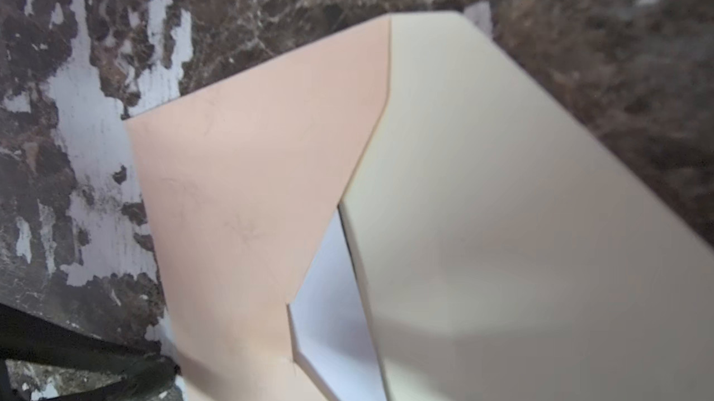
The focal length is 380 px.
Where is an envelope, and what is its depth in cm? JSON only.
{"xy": [591, 373], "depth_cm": 9.0}
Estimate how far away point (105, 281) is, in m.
0.174
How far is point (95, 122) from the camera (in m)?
0.161
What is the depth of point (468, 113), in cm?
9.4
